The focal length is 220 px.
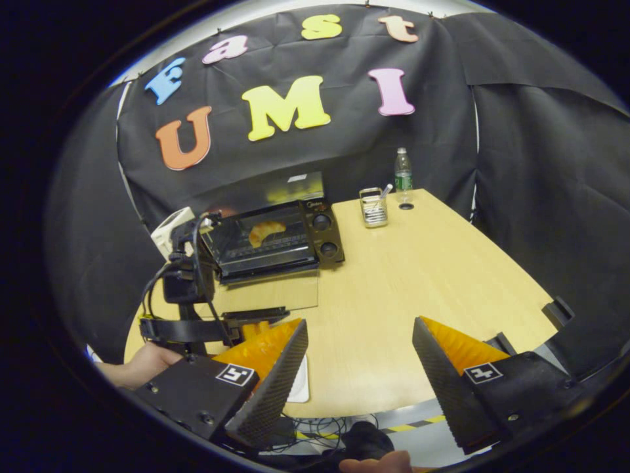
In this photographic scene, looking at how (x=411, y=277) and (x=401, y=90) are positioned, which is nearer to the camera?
(x=411, y=277)

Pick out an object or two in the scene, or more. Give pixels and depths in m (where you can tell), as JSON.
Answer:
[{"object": "water bottle", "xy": [403, 172]}, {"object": "floor", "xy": [330, 429]}, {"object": "croissant", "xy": [266, 232]}, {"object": "table", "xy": [434, 276], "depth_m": 0.384}]

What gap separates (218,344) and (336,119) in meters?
0.93

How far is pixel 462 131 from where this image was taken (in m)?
0.70

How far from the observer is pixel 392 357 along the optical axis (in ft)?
0.88

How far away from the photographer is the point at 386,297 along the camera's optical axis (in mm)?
379

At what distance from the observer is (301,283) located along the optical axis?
483 millimetres

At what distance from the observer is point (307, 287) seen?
46.7cm

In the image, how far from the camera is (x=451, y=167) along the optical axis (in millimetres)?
798

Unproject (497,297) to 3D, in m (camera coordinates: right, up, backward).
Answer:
(0.347, -0.136, -0.277)

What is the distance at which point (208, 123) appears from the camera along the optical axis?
0.71m

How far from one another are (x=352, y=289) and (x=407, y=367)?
0.716 feet

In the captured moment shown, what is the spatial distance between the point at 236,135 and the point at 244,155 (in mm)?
113

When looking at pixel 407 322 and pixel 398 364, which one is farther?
pixel 407 322

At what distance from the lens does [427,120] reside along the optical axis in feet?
2.29

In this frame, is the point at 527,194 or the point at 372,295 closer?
the point at 372,295

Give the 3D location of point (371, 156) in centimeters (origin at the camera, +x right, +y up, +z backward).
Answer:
(22.1, 38.3, -80.2)

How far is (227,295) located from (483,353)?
0.56 metres
